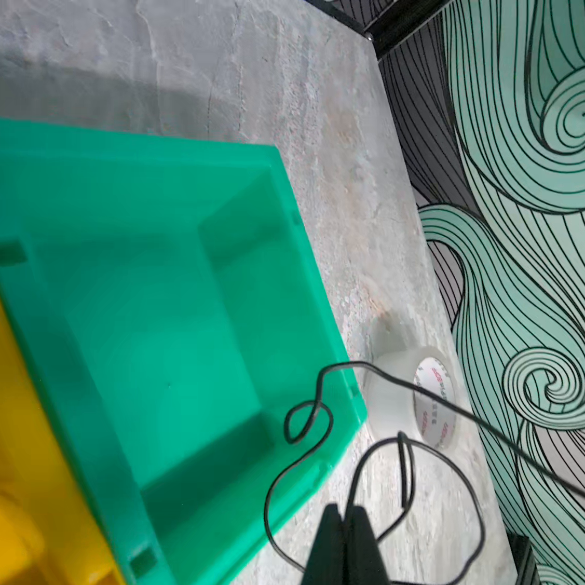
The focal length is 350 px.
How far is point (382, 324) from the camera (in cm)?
35.7
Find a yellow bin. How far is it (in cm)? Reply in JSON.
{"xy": [43, 507], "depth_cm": 9.0}
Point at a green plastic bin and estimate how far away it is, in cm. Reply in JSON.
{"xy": [144, 241], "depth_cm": 19.3}
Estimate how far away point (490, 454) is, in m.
0.558
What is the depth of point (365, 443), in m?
0.306
